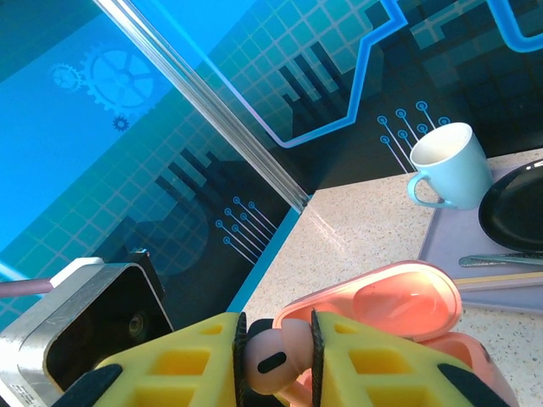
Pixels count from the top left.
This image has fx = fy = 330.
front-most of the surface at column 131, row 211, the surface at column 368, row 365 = the surface at column 368, row 365
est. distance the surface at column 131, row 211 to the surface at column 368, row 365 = 26.5 inches
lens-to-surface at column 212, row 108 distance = 30.2 inches
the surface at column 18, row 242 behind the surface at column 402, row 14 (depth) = 5.0 inches
